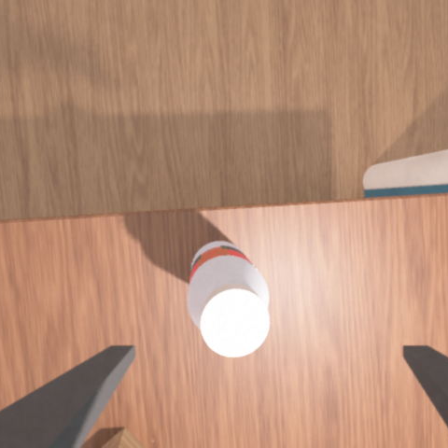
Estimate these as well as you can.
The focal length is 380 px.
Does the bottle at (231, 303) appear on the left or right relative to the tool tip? left
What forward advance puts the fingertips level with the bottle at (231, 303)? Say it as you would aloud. four centimetres
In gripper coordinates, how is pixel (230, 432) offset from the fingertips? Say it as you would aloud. left three centimetres / down sixteen centimetres / forward sixteen centimetres
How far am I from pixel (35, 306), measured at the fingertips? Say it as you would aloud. twenty-three centimetres
